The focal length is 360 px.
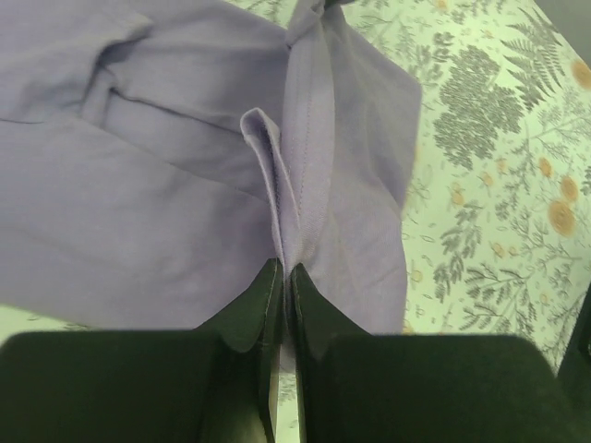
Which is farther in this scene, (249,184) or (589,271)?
(589,271)

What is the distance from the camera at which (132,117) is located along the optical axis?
9.33 inches

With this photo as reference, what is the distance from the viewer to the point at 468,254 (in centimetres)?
31.6

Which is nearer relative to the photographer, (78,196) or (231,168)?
(78,196)

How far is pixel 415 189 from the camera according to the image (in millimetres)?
311

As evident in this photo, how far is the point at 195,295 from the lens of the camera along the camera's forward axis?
0.226 metres

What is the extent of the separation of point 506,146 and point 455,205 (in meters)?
0.107

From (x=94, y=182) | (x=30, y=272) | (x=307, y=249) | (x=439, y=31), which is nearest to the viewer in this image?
(x=307, y=249)

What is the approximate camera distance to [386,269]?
229 millimetres

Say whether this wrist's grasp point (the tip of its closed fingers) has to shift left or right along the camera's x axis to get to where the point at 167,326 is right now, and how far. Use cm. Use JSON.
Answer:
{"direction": "left", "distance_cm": 7.1}

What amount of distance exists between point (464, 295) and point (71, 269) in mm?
292

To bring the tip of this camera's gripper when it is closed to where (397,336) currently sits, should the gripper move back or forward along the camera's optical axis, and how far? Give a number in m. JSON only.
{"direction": "back", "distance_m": 0.116}

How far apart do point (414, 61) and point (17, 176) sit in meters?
0.336

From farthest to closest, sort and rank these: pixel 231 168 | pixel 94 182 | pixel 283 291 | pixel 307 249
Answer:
pixel 231 168 > pixel 94 182 > pixel 307 249 > pixel 283 291

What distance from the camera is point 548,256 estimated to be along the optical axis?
0.355 m

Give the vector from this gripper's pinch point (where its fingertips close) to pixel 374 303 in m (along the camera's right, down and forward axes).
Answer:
(0.054, 0.030, 0.071)

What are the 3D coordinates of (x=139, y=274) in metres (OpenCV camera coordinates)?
(-0.089, 0.030, 0.217)

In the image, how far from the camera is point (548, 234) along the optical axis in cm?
36.2

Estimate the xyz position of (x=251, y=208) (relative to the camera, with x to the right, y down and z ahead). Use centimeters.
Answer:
(-2.5, -1.2, 25.1)

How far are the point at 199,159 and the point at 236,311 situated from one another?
176mm

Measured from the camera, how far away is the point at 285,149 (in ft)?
0.543

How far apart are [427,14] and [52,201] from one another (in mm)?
381

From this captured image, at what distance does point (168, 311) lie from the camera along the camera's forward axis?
219mm

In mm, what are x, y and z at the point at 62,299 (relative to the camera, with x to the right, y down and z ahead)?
(-126, 42, 200)

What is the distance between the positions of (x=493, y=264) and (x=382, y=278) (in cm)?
16.0

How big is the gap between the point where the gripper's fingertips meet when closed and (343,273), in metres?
0.070

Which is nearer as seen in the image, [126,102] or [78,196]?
[78,196]
